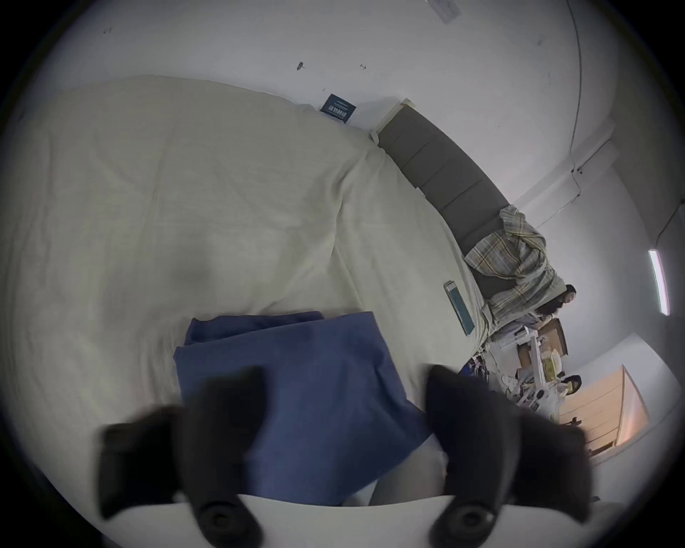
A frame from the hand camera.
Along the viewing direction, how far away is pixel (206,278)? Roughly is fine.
approximately 19 centimetres
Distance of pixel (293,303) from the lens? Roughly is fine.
approximately 24 centimetres
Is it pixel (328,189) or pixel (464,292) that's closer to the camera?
pixel (328,189)
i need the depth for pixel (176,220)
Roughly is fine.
approximately 19 centimetres
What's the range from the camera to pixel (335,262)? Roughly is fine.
approximately 32 centimetres
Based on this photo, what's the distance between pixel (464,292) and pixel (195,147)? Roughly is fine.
approximately 79 centimetres
